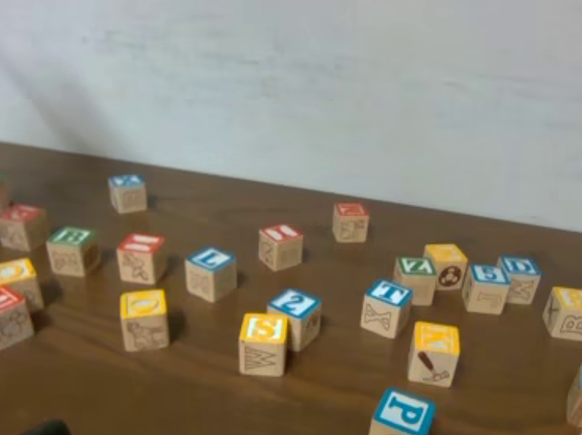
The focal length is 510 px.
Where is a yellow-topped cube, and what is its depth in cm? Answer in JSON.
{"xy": [142, 304], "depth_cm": 35.4}
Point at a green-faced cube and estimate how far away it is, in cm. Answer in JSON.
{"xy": [73, 249], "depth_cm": 41.6}
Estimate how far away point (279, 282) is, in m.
0.449
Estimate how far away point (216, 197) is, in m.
0.586
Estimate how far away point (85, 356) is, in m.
0.349
